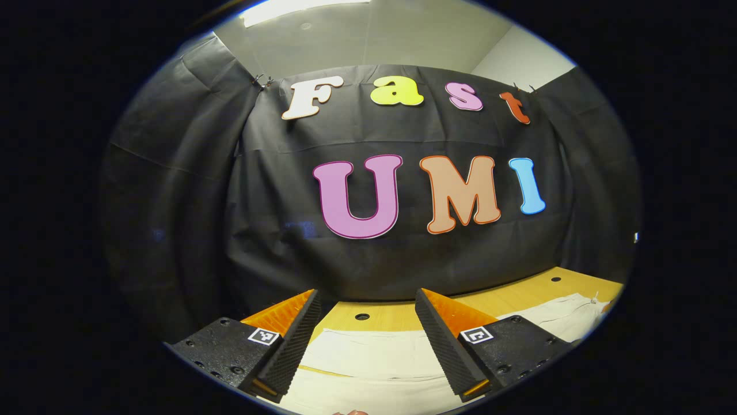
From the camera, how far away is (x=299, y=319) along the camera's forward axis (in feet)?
0.28

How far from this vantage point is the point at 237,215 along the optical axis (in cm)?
59.8

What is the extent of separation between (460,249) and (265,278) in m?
0.74

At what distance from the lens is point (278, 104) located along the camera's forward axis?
27.62 inches

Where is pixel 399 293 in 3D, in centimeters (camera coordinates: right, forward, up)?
(11.4, 60.6, -34.8)

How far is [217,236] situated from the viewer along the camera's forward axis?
0.52 m

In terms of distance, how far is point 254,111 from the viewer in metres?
0.68

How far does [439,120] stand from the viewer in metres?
0.63

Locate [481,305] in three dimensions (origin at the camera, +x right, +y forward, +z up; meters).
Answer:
(0.399, 0.482, -0.386)

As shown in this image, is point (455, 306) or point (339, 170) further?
point (339, 170)

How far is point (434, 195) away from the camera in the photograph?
59.3cm

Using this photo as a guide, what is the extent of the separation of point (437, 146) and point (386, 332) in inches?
28.70

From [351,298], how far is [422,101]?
98.7 cm

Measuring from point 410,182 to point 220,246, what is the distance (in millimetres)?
767

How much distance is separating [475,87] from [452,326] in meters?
1.10

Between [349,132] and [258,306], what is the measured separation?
905 millimetres

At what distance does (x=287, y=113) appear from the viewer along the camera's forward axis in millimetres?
700

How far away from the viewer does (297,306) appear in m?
0.10

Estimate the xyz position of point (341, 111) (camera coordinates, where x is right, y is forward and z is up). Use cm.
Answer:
(-11.7, 67.2, 47.2)

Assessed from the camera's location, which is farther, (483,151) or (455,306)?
(483,151)

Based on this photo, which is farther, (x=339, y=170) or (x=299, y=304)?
(x=339, y=170)
